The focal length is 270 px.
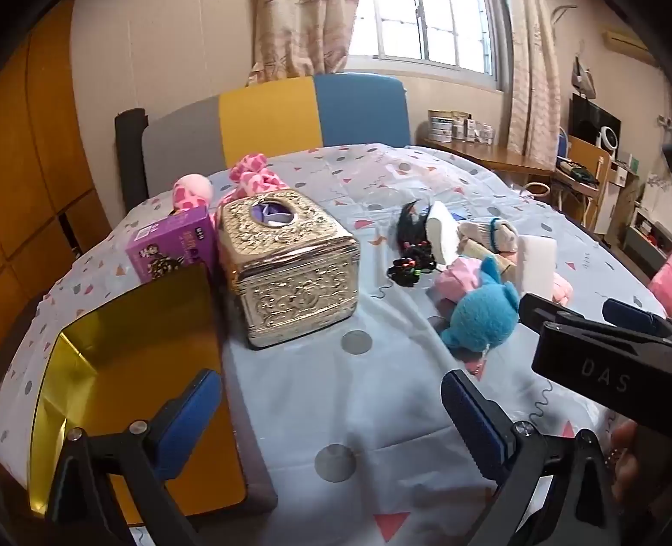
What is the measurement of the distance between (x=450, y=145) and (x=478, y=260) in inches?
42.41

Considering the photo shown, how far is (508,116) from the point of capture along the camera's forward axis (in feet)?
4.035

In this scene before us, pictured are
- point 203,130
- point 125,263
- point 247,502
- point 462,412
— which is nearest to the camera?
point 462,412

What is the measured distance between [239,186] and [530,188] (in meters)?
1.294

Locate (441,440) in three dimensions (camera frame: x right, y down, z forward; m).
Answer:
(0.084, 0.129, 0.163)

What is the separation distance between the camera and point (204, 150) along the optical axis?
869mm

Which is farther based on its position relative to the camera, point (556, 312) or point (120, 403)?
point (120, 403)

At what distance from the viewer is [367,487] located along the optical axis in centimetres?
14.0

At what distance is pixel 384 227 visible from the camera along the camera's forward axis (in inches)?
17.56

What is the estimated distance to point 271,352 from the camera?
24.8 centimetres

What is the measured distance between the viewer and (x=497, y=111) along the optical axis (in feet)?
3.983

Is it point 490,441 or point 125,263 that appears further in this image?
point 125,263

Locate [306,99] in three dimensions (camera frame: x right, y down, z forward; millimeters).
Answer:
(-111, -683, 864)

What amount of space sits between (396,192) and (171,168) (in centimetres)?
90.8

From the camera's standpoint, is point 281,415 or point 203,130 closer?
point 281,415

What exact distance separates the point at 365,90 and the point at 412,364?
106.4 cm

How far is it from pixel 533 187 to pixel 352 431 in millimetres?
1334

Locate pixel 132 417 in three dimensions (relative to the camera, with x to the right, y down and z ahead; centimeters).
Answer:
(-20.8, 14.3, 17.8)

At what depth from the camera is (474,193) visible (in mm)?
551

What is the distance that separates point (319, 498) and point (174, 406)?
136 mm

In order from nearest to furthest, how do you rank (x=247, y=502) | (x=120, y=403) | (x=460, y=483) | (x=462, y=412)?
1. (x=462, y=412)
2. (x=247, y=502)
3. (x=460, y=483)
4. (x=120, y=403)

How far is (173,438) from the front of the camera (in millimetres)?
61

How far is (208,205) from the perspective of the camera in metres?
0.397
